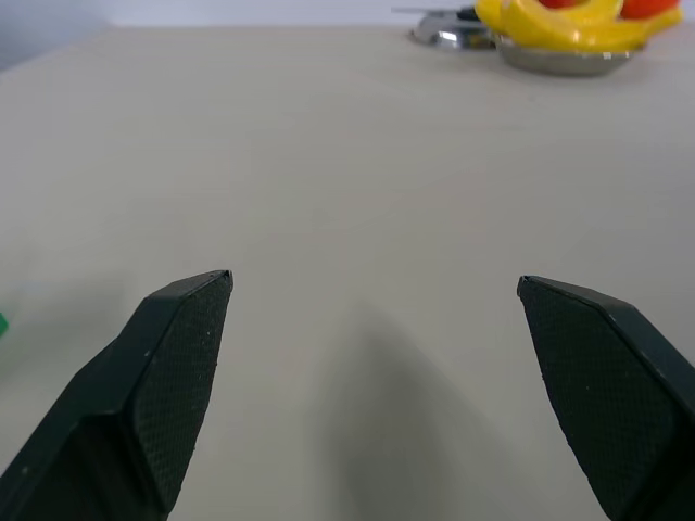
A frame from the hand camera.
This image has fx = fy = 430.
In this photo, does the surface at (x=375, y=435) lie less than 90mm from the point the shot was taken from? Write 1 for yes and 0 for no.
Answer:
0
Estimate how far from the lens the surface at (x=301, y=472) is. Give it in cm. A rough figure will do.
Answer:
Estimated at 11cm.
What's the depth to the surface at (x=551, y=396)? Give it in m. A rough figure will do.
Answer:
That's 0.09m.
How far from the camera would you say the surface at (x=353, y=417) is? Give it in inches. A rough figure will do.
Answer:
5in.
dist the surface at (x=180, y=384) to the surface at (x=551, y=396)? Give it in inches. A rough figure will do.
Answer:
Best guess: 3in.
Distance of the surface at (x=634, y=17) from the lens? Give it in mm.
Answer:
Looks like 389mm.
